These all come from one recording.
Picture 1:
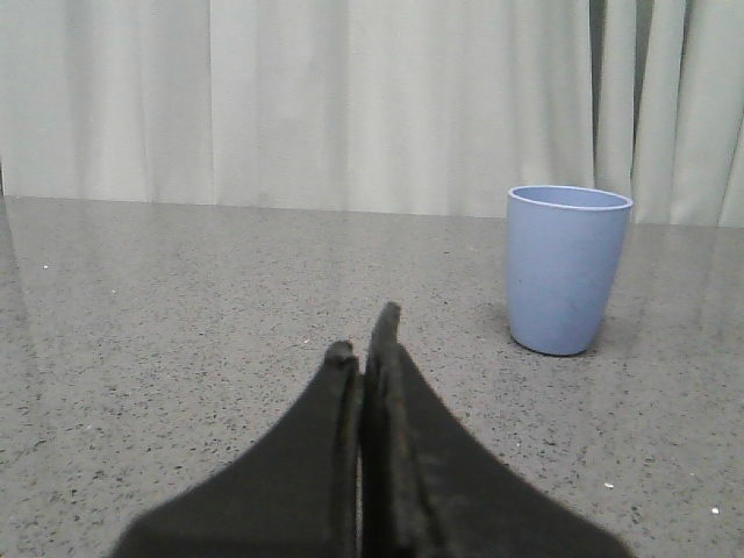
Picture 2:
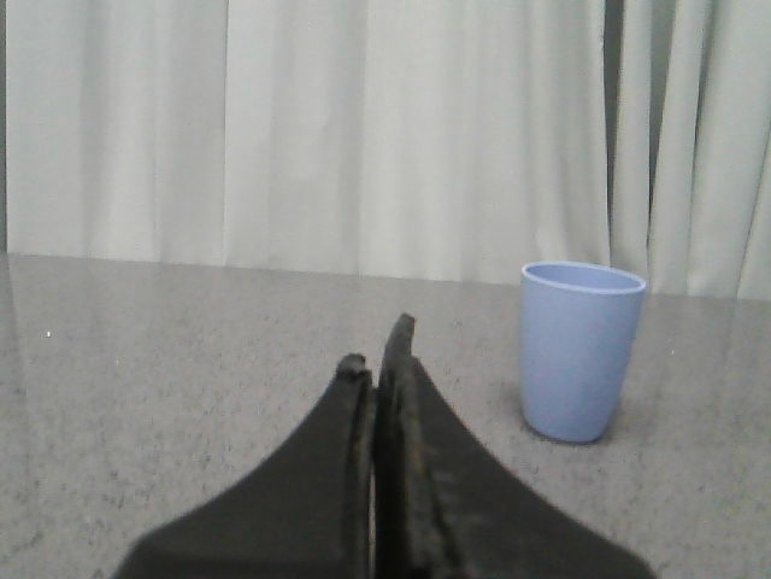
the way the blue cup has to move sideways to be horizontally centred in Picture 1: left.
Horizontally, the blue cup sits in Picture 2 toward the right.
